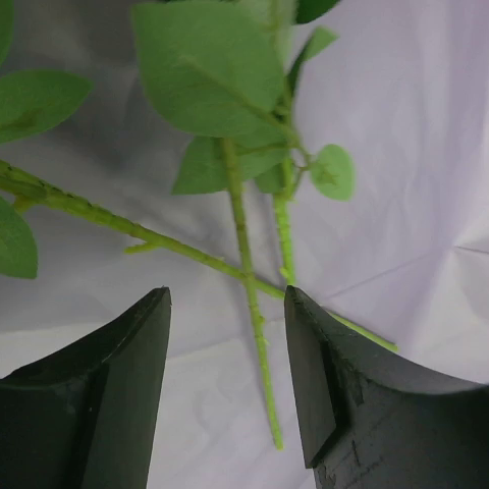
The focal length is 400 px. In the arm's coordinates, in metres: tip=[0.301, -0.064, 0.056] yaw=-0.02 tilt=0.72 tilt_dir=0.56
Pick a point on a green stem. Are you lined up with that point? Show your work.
Green stem: pixel (253, 305)
Spot straight below the gripper: (175, 255)
Gap right in the image ~ 0.048 m
Gap up in the image ~ -0.051 m
Image right, in the arm's axes = (cos(yaw), sin(yaw)) = (cos(-0.02), sin(-0.02)) = (1.000, -0.020)
Image up, in the arm's axes = (-sin(yaw), cos(yaw)) = (0.020, 1.000)
Move = gap right * image right + gap up * image up = 0.048 * (1.000, -0.020) + (-0.051) * (0.020, 1.000) = (0.047, -0.052) m
New position = tip + move = (0.301, -0.064) + (0.047, -0.052) = (0.348, -0.116) m
Distance to move = sqrt(0.047**2 + (-0.052)**2) = 0.070 m
Lined up (within 0.02 m)? 0.070 >= 0.02, so no
